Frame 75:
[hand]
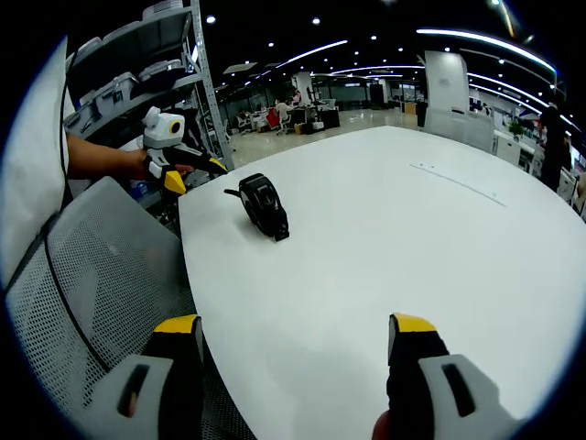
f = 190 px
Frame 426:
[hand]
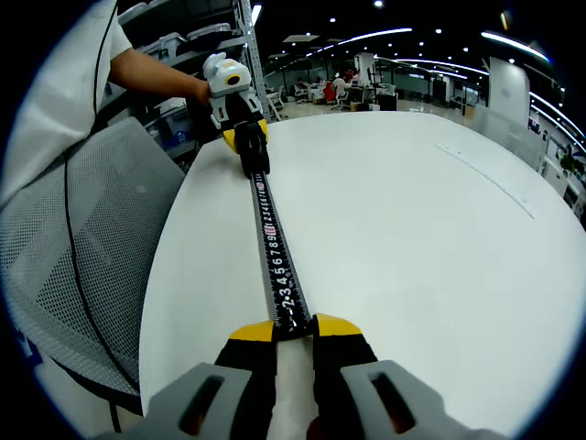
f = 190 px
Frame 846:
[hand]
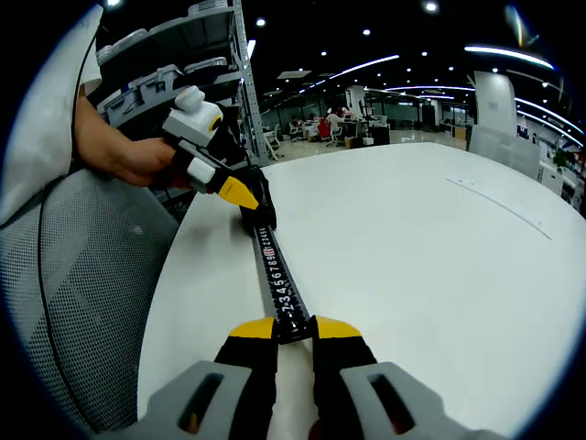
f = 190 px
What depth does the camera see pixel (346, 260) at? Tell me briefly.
Estimated at 0.19 meters.
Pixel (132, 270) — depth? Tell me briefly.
Close to 0.19 meters.
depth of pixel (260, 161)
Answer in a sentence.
Pixel (260, 161) sits about 1.05 meters away.
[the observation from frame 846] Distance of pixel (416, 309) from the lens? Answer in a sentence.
I'd say 0.13 meters.
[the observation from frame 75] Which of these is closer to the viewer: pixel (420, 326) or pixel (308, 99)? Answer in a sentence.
That would be pixel (420, 326).
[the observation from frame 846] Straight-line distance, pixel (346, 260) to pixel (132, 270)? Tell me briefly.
Around 0.28 meters, point to point.
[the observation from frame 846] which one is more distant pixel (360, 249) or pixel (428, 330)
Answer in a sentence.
Pixel (360, 249) is the farther one.
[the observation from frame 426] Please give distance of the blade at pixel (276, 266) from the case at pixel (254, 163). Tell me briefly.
Roughly 0.19 meters.
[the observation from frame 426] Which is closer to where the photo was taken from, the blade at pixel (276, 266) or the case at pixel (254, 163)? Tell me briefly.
The blade, I think.
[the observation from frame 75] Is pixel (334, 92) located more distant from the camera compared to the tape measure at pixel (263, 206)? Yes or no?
Yes
